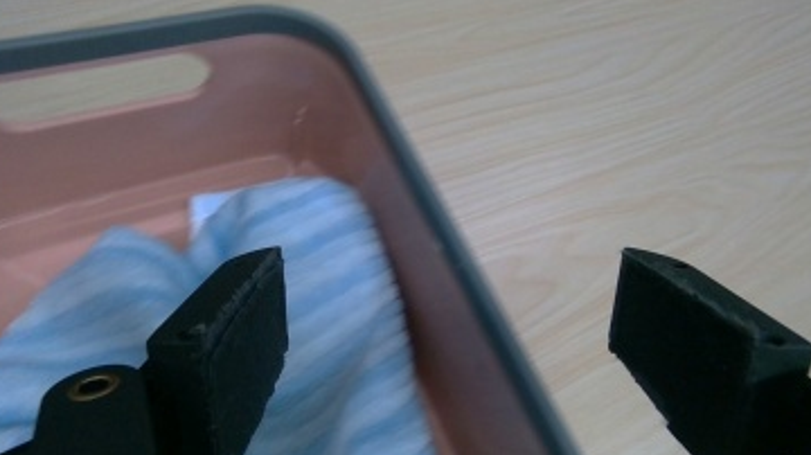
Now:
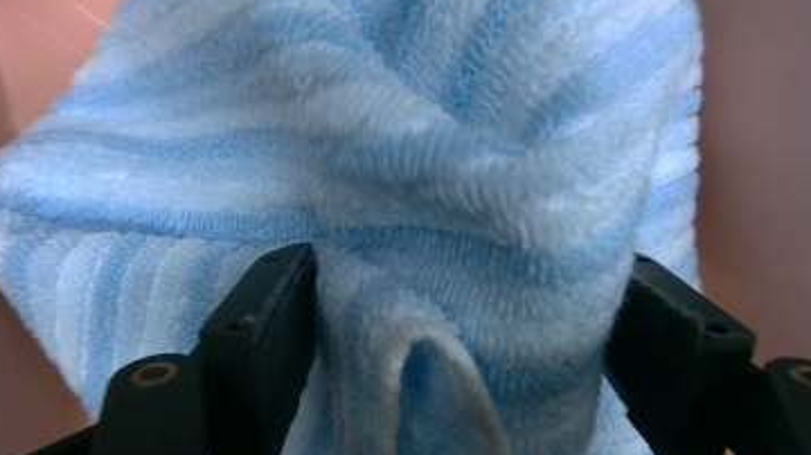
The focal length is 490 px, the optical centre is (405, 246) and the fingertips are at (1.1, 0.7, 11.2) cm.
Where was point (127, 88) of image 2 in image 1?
[44, 330]
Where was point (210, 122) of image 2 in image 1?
[91, 348]
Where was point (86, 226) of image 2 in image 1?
[4, 427]
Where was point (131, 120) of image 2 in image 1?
[43, 351]
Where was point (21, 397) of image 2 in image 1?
out of view
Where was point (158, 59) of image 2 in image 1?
[67, 310]
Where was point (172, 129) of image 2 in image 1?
[69, 354]
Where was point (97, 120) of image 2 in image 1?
[21, 353]
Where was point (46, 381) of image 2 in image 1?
out of view
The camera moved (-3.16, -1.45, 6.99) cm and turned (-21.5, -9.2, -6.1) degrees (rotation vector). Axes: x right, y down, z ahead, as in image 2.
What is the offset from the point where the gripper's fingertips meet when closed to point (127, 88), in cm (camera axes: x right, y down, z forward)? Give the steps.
Match in image 1: (44, 330)
Lens distortion: small, but the point shifts too little to triangulate reliably
Estimated depth ~ 11.0 cm
Right of the camera = (x - centre x) * depth / focal length = (127 - 405) * 11.0 / 490 = -6.2 cm
Down from the camera = (y - centre y) * depth / focal length = (88 - 246) * 11.0 / 490 = -3.5 cm
From the fingertips = (right, down, depth) - fingertips = (-6.2, -3.5, 11.0) - (1.1, 0.7, 11.2) = (-7.3, -4.2, -0.2) cm
Between the fingers? no
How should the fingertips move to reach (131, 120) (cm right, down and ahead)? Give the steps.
Match in image 1: (43, 351)
Lens distortion: small, but the point shifts too little to triangulate reliably
Estimated depth ~ 11.0 cm
Right of the camera = (x - centre x) * depth / focal length = (131 - 405) * 11.0 / 490 = -6.2 cm
Down from the camera = (y - centre y) * depth / focal length = (120 - 246) * 11.0 / 490 = -2.8 cm
From the fingertips = (right, down, depth) - fingertips = (-6.2, -2.8, 11.0) - (1.1, 0.7, 11.2) = (-7.3, -3.5, -0.2) cm
Between the fingers? no
